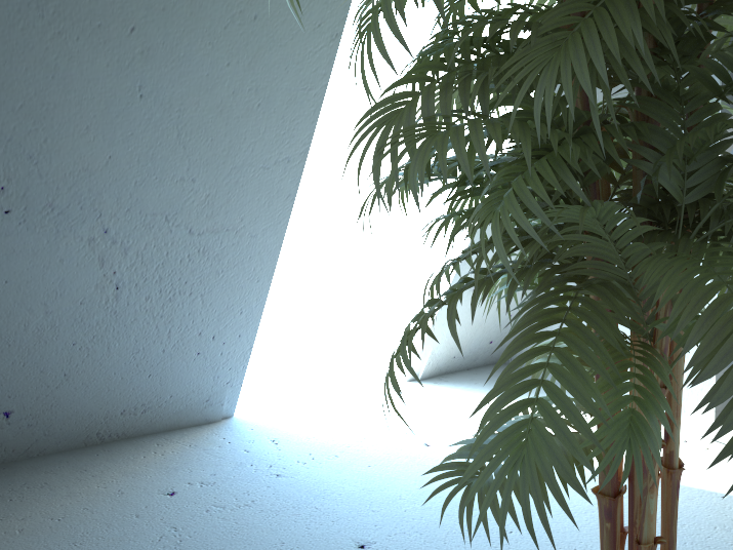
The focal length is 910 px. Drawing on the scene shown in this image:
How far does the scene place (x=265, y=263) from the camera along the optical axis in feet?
8.34

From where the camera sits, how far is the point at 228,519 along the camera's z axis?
2.28 m

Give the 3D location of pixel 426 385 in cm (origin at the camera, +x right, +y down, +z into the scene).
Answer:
(22, 40, 329)

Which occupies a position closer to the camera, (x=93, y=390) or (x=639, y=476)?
(x=639, y=476)

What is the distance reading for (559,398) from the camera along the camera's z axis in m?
1.03

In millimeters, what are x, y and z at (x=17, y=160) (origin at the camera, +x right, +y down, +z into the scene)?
(-747, -246, 1963)

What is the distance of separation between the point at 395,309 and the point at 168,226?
1243 millimetres

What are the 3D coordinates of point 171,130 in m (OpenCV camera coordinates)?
(-0.44, -0.33, 2.08)

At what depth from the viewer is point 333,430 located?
287 cm

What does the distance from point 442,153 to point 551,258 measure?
40 centimetres

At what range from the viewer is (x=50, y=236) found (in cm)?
215

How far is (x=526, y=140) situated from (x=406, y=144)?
0.44 ft

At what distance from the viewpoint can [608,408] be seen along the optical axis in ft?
3.53

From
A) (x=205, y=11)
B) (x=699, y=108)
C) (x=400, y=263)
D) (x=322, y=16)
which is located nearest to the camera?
(x=699, y=108)

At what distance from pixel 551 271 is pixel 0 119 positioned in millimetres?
1235

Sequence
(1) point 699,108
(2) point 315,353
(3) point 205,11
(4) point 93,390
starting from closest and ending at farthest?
(1) point 699,108 → (3) point 205,11 → (4) point 93,390 → (2) point 315,353

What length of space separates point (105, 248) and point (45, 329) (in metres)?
0.30

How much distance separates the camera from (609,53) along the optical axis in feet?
3.31

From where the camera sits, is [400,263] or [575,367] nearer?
[575,367]

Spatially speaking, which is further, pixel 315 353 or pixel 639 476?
pixel 315 353

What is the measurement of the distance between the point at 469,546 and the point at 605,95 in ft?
4.48

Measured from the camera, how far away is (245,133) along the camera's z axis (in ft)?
7.13

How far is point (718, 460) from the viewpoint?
2.64 ft
